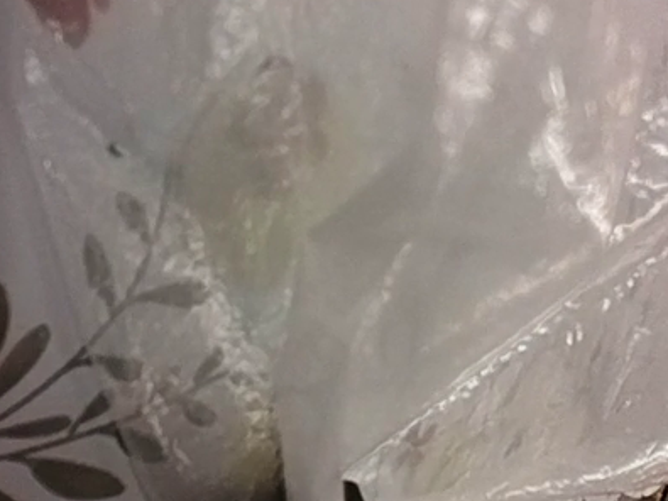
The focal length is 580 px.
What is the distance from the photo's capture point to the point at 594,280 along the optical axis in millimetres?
170

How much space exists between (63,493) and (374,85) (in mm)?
69

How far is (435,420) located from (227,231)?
73mm

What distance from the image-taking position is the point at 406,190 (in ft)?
0.298

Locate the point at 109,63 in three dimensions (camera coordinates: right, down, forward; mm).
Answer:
(-23, -18, 53)

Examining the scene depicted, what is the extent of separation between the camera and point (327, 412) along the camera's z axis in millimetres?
94

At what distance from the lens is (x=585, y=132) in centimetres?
13.7

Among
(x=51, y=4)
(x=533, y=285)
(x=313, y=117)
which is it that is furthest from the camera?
(x=533, y=285)

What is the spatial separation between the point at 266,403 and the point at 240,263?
0.024 m

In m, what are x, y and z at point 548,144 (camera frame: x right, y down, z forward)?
(0.049, -0.023, 0.122)

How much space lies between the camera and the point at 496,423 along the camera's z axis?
14.6cm

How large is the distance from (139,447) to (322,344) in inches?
1.25

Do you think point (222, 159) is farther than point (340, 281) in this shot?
No

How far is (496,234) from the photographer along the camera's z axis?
0.117 metres

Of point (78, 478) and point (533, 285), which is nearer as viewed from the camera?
point (78, 478)

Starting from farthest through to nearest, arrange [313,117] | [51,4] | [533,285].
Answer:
[533,285]
[313,117]
[51,4]

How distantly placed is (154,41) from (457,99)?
55mm

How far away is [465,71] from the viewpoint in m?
0.093

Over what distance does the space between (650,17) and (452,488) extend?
0.508 feet

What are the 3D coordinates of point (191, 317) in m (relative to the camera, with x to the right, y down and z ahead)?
(-0.017, 0.008, 0.069)

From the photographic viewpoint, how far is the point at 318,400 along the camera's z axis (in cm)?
9.1

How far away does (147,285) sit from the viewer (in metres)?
0.064

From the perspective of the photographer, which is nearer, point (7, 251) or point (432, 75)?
point (7, 251)
